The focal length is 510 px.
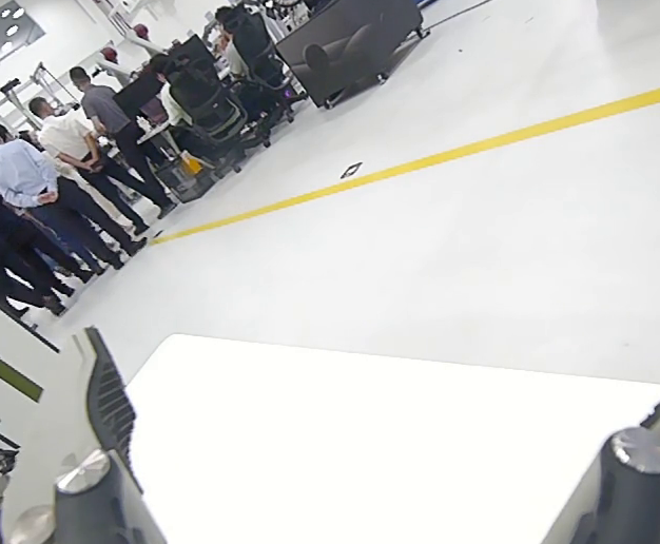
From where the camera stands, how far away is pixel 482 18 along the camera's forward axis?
3.352m

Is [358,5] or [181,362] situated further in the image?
[358,5]

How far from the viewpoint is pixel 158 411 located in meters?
0.714

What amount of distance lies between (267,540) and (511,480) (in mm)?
223

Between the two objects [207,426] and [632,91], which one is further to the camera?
[632,91]

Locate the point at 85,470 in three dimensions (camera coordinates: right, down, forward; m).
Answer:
(-0.040, 0.032, 0.082)

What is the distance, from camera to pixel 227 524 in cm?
46.5

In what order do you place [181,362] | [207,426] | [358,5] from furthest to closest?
[358,5]
[181,362]
[207,426]

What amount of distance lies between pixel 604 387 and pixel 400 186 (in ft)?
6.816

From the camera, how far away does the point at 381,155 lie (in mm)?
2714

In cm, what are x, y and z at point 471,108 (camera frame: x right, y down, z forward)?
(69.5, -82.6, 243.6)

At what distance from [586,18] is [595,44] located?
15.44 inches

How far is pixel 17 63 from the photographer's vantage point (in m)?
6.463

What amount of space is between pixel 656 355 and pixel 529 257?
0.529 m

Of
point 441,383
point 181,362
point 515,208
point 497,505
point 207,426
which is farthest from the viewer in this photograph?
point 515,208

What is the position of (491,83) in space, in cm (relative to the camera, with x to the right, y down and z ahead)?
(82.2, -98.0, 250.7)

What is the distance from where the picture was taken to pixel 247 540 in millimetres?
436

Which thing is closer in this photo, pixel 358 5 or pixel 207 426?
pixel 207 426

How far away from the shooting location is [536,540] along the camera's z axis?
27.6 centimetres

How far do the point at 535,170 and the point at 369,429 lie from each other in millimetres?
1550

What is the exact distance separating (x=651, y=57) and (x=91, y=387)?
7.401 ft

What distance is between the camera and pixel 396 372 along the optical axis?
0.462 m

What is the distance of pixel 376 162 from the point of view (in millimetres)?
2646
